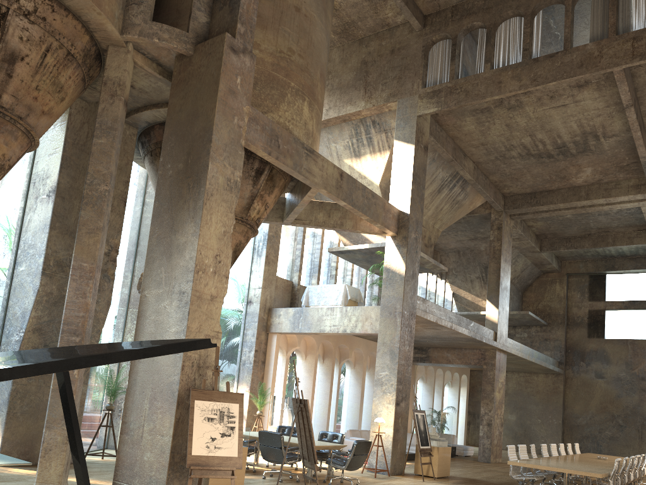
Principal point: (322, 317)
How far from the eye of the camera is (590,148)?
1582cm

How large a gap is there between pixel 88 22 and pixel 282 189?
487 centimetres

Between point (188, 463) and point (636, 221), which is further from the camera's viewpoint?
point (636, 221)

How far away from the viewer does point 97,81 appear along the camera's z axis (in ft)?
29.9

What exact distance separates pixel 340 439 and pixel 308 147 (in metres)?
6.03

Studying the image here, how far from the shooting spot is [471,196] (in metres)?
19.2

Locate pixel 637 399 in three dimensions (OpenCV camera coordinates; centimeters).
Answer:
(1396, 363, 2461)

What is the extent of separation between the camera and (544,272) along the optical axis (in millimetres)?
27454

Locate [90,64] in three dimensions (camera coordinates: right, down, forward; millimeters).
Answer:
(-3451, -3749, 8230)

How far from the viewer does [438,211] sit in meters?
18.7

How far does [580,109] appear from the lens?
13.9m

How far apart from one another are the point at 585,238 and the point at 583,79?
11.8m

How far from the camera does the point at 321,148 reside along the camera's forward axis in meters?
16.5

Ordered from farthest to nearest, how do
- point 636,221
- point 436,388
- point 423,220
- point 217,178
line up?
point 436,388 → point 636,221 → point 423,220 → point 217,178

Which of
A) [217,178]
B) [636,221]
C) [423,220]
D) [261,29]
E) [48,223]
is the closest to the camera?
[217,178]

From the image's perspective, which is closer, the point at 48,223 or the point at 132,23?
the point at 132,23

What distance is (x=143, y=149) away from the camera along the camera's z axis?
11.0 metres

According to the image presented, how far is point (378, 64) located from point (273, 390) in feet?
30.8

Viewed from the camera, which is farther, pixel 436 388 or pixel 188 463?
pixel 436 388

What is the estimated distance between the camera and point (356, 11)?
1440 centimetres

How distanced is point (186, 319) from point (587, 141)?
1329cm

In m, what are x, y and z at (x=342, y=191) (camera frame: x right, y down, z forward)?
(0.40, -2.64, 11.63)

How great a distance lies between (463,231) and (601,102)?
9159 millimetres
